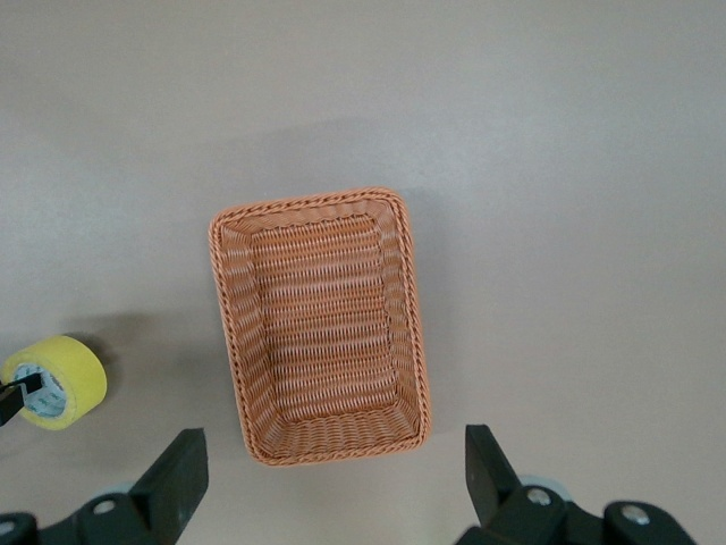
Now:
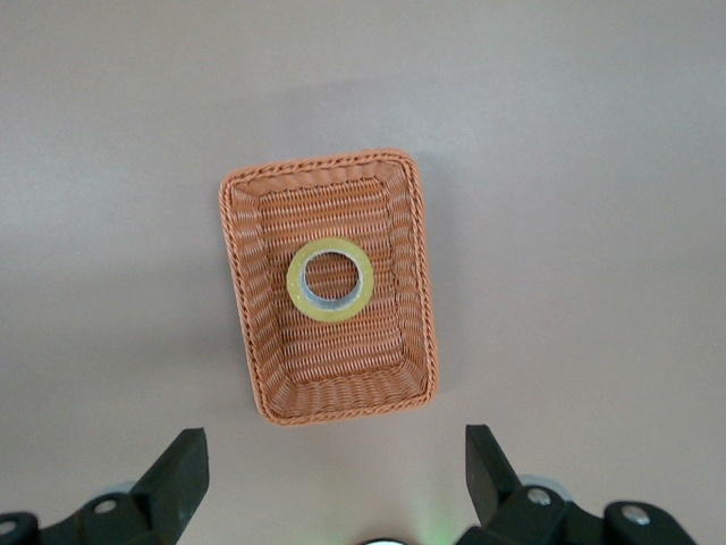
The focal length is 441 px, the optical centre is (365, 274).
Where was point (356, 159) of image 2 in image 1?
[344, 198]
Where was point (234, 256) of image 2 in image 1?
[223, 294]
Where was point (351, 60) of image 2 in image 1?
[341, 100]
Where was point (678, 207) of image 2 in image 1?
[684, 242]
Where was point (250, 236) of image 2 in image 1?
[240, 274]
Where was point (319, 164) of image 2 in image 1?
[307, 202]
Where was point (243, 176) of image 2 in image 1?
[232, 215]
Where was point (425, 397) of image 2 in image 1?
[418, 440]
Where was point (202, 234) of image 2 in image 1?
[195, 271]
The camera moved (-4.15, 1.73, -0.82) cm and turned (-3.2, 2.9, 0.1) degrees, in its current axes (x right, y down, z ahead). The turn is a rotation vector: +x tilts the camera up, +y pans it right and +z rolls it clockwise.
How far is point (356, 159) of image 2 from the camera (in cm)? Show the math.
Same point in image 1: (344, 198)
Lens distortion: small
With the camera's turn undone = (344, 198) rotated by (3.2, -2.9, -0.1) degrees = (321, 172)
Shift in x = 321 - 356 = -35 px
Pixels from centre = 321 - 365 = -44 px
Depth = (focal length · move right - pixels from centre · move ahead) / shift = (441 · (-4.15) - (-44) · (-0.82)) / (-35) = (-1830.15 - 36.08) / (-35) = -1866.23 / (-35) = 53.3 cm
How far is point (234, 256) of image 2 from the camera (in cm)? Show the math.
Same point in image 1: (223, 294)
Lens distortion: small
With the camera's turn undone = (223, 294) rotated by (3.2, -2.9, -0.1) degrees = (198, 270)
Shift in x = 198 - 234 = -36 px
Pixels from centre = 198 - 365 = -167 px
Depth = (focal length · move right - pixels from centre · move ahead) / shift = (441 · (-4.15) - (-167) · (-0.82)) / (-36) = (-1830.15 - 136.94) / (-36) = -1967.09 / (-36) = 54.6 cm
